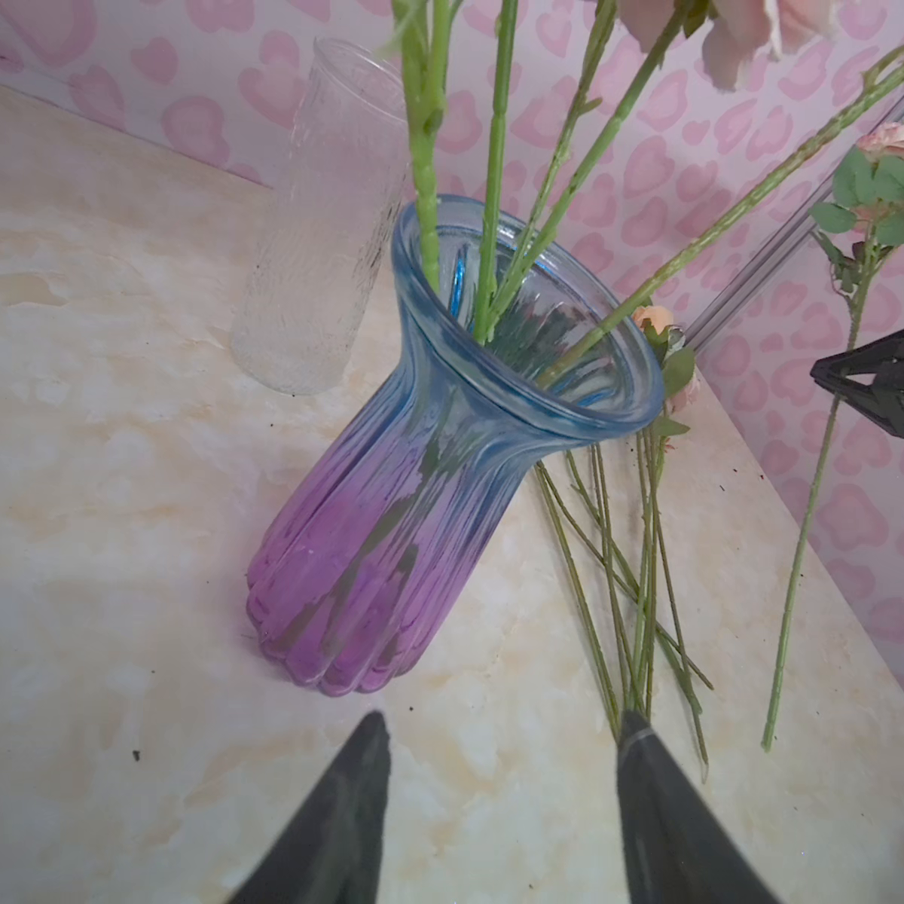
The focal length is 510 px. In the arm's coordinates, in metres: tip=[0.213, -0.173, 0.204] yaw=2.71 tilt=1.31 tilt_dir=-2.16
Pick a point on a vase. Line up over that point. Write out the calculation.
Vase: pixel (375, 541)
Going straight down, the gripper lands at: (249, 894)
Gap right in the picture ~ -0.007 m, after correcting for the viewing angle (in raw pixels, the point is right of the landing spot)
Gap up in the picture ~ 0.090 m
Picture right, in the arm's axes = (cos(yaw), sin(yaw)) = (cos(2.71), sin(2.71)) = (-0.908, 0.418)
Picture up, in the arm's axes = (-sin(yaw), cos(yaw)) = (-0.418, -0.908)
Move = gap right * picture right + gap up * picture up = -0.007 * (-0.908, 0.418) + 0.090 * (-0.418, -0.908) = (-0.031, -0.085) m
Target = tip + move = (0.213, -0.173) + (-0.031, -0.085) = (0.182, -0.258) m
Distance to move = sqrt((-0.031)**2 + (-0.085)**2) = 0.090 m
Lined up already (within 0.02 m)? 0.090 >= 0.02, so no
